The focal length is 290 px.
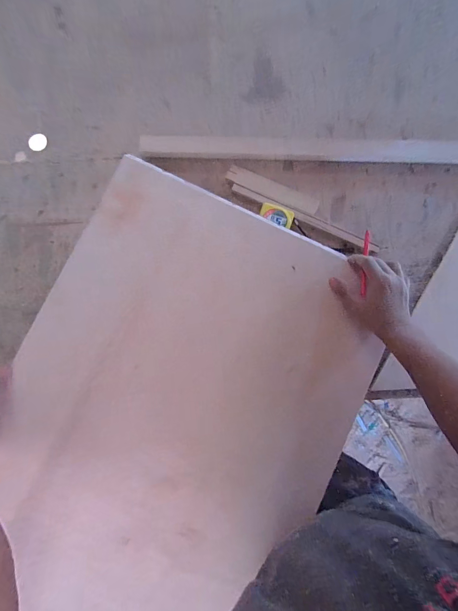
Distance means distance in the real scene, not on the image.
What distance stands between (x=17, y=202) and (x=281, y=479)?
0.768 m

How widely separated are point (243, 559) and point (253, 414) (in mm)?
213

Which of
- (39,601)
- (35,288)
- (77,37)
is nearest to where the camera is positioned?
(39,601)

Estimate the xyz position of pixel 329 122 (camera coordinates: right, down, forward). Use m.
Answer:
(0.215, -0.393, 0.617)

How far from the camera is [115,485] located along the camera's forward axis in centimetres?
48.0

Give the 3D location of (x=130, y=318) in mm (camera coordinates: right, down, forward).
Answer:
(-178, 24, 516)

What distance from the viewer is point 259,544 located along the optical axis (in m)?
0.455

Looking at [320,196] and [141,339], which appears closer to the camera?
[141,339]

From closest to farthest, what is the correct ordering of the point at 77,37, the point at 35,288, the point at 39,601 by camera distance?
the point at 39,601
the point at 35,288
the point at 77,37

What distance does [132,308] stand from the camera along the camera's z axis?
517 millimetres

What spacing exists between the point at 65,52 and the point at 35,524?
3.150 feet

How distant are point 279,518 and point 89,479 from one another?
0.323 meters

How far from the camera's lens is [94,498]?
1.568 feet

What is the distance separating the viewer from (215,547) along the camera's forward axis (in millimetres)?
448

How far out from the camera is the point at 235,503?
1.547 ft

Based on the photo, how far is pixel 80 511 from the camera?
0.474m

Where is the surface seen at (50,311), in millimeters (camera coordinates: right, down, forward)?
(-315, 10, 505)

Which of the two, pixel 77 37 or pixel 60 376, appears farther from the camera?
pixel 77 37

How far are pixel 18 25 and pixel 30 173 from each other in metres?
0.381

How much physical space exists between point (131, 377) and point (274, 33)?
806mm

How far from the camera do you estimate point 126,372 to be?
50.3 cm

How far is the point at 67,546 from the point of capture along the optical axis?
461mm
